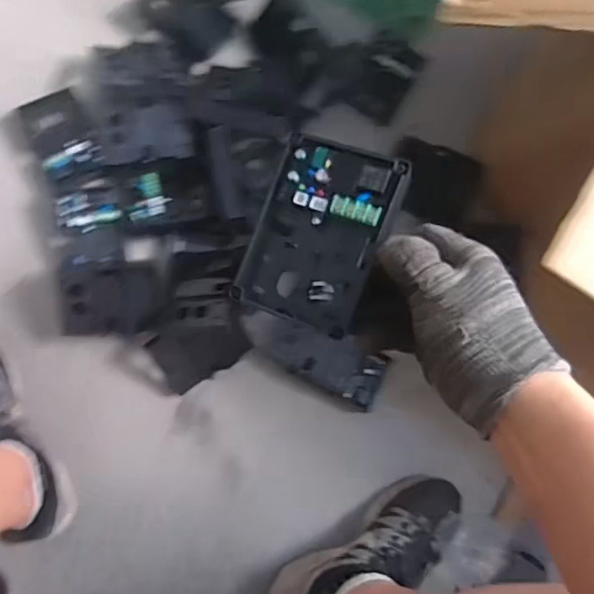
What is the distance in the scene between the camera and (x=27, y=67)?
0.710 meters

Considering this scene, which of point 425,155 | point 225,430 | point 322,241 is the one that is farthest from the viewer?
point 425,155

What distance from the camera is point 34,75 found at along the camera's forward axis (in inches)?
28.11

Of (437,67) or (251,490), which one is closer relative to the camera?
(251,490)

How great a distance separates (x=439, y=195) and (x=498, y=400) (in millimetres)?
547

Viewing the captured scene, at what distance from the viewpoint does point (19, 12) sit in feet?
2.325

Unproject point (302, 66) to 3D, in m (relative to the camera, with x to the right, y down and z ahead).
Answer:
(0.005, -0.310, 0.739)

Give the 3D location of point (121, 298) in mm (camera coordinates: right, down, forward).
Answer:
(-223, 2, 652)

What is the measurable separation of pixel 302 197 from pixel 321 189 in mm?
14

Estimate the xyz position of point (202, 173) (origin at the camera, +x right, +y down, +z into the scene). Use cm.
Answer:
(-12.9, -16.5, 71.3)

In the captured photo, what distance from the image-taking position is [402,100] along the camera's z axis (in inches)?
32.43

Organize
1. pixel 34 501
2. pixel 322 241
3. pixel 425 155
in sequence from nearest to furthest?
pixel 322 241 < pixel 34 501 < pixel 425 155

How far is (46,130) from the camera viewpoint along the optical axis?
27.29 inches

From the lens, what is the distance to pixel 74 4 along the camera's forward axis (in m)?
0.730

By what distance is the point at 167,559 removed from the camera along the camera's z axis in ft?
2.163

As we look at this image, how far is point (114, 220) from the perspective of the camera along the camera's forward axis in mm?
676

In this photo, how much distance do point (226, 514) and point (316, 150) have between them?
513 mm

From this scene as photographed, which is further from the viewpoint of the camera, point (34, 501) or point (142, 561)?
point (142, 561)

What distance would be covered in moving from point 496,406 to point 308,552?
0.496 meters

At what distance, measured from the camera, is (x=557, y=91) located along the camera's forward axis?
761 millimetres

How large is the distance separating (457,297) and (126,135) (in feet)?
1.702

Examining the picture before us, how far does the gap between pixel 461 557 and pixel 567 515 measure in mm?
455

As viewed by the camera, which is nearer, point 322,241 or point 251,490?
point 322,241
